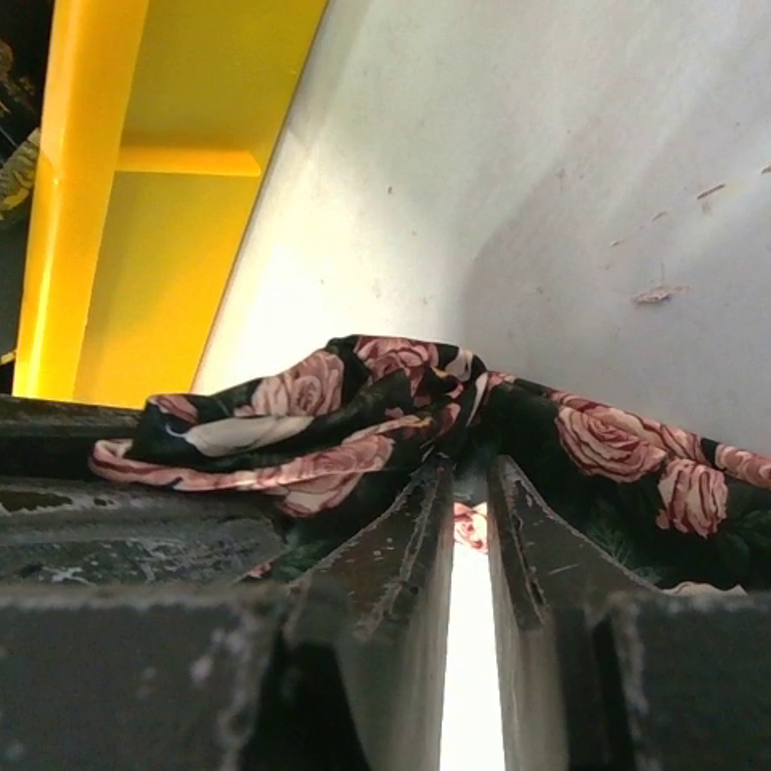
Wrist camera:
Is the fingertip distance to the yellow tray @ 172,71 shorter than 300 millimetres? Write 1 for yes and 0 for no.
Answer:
1
